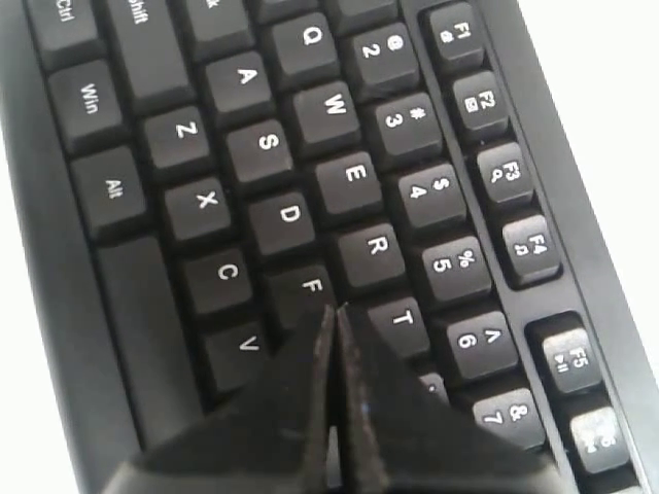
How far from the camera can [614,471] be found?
0.12 m

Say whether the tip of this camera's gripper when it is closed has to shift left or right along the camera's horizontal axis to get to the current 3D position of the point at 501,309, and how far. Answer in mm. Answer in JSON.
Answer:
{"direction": "right", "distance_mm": 41}

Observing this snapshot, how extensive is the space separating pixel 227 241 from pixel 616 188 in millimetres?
110

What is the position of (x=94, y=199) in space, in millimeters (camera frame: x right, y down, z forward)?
(-59, -7, 128)

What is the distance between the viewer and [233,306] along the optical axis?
12.4 centimetres

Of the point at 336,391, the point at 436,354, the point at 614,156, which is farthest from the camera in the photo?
the point at 614,156

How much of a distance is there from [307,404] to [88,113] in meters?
0.10

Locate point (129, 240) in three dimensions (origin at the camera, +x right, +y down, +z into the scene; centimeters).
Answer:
(-5.0, 0.4, 12.8)

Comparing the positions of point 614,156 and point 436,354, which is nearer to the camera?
point 436,354

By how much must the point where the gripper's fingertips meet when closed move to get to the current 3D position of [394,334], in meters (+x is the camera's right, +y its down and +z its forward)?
(0.014, -0.007, 0.003)

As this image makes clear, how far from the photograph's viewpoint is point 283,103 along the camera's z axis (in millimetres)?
131

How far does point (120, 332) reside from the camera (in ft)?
0.41

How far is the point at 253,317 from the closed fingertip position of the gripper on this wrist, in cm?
2.3

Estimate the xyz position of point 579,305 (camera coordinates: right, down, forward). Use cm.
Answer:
(6.2, 1.9, 12.6)

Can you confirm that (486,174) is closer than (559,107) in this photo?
Yes

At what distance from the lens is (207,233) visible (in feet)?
0.41

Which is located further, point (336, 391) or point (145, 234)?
point (145, 234)

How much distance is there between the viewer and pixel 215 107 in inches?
5.08

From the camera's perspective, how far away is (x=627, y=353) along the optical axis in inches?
4.90

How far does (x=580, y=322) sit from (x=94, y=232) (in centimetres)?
12.2

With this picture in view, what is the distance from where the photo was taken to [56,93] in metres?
0.13

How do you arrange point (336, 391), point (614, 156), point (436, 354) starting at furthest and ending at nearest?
point (614, 156) > point (436, 354) > point (336, 391)

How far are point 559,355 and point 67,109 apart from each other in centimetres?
13.6

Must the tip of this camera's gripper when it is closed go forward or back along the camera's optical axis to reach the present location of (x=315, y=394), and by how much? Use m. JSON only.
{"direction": "back", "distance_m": 0.044}

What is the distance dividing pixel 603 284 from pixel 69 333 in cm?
13.4

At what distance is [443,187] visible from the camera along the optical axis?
12.6 centimetres

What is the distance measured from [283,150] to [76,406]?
82 mm
